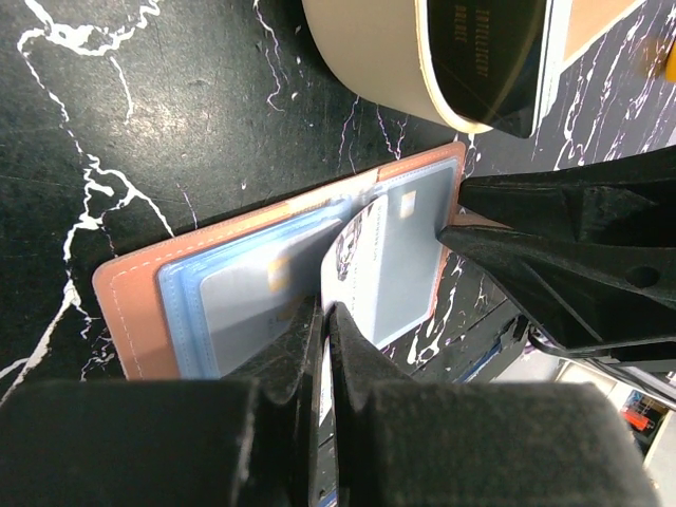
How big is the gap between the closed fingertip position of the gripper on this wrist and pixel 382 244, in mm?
40

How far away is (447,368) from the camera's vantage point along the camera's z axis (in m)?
0.326

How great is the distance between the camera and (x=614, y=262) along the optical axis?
0.145 metres

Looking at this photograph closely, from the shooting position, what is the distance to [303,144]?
0.128m

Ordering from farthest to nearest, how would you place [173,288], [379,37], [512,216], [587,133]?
[587,133], [512,216], [173,288], [379,37]

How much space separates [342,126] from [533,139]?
0.164m

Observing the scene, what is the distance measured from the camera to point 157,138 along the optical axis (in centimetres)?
9.7

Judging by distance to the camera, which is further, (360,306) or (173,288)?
(360,306)

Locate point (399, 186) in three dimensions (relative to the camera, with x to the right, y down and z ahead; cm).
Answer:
(2.8, -2.8, 16.5)

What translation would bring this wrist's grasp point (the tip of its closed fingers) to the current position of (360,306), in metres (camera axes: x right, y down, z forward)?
(0.015, 0.003, 0.027)

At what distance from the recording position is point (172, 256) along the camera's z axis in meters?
0.111

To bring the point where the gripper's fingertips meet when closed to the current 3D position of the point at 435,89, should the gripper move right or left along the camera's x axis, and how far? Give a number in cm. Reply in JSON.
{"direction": "right", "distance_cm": 2.4}

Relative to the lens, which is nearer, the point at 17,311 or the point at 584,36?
the point at 17,311

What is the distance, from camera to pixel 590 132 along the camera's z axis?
0.310 metres

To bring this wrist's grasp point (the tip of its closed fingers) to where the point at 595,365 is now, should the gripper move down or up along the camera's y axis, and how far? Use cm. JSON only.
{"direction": "down", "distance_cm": 17.7}

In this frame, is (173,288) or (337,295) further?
(337,295)

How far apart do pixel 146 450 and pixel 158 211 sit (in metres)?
0.085

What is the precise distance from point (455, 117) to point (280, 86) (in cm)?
4.8

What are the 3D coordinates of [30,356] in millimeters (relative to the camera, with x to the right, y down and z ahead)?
(-73, 24, 99)

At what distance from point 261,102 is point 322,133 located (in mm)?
25

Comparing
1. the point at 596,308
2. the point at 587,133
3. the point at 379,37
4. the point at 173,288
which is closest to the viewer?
the point at 379,37

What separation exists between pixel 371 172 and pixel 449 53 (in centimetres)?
5.7

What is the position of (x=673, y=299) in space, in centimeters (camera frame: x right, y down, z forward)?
(11.1, 1.4, 13.2)

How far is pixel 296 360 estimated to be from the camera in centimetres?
8.9

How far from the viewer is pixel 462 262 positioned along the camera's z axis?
252 millimetres

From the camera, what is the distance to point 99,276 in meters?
0.098

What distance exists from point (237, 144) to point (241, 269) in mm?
38
